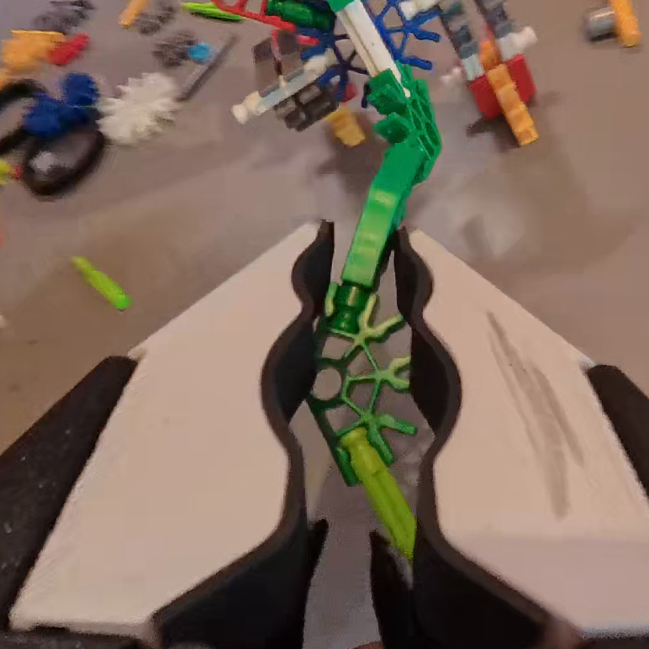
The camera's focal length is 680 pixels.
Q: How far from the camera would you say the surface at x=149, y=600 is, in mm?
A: About 67 mm.
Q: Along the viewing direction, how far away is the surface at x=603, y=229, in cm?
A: About 19.7 cm.
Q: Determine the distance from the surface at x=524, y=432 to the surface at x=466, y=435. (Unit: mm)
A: About 7 mm.
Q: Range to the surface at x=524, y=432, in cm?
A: About 8.3 cm.
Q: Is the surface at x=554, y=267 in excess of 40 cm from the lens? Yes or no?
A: No.
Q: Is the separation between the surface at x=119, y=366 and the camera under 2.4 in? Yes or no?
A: No.
